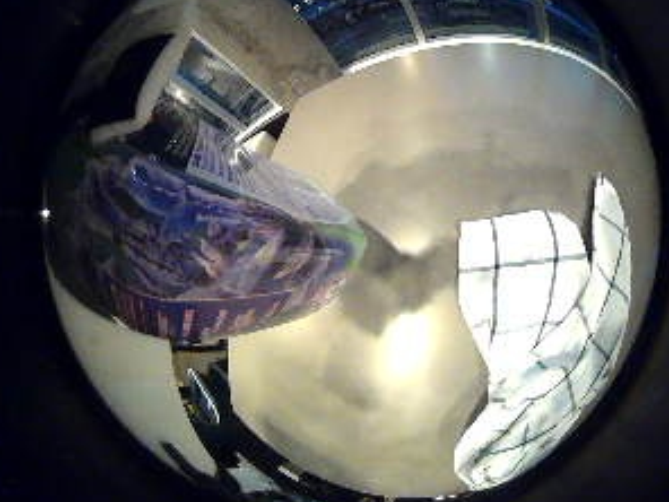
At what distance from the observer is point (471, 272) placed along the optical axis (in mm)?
123

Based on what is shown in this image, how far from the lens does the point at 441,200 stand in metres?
0.153

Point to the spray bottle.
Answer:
[193, 238]

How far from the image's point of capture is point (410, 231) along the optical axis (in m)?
0.169

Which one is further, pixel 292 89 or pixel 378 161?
pixel 292 89

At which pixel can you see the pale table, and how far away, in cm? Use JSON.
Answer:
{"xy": [419, 170], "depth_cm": 17.0}

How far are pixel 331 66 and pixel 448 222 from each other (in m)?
1.373

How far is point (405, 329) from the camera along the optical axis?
15.7 centimetres

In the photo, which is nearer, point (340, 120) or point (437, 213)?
point (437, 213)

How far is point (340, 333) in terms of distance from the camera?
0.643ft

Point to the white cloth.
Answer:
[543, 329]

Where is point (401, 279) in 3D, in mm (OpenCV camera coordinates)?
(67, 31, 168)

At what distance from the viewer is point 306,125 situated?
1.067ft

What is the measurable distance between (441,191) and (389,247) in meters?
0.085

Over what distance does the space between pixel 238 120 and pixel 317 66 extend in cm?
213.4

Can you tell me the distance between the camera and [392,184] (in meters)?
0.188

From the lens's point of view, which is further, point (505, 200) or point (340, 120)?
point (340, 120)

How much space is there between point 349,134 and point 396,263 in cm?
22.5

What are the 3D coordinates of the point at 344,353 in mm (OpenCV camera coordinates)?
(10, 121, 188)

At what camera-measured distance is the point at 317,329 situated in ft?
0.703
